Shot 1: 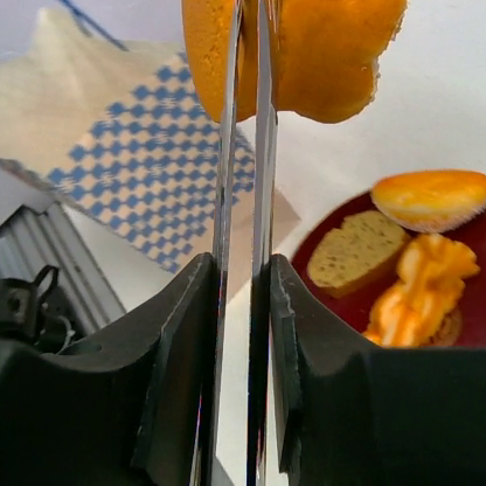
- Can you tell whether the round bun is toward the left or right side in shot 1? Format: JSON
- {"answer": "right"}
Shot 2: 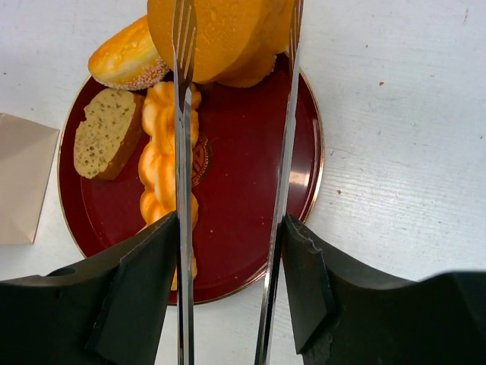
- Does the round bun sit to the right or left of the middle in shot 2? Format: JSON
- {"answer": "left"}
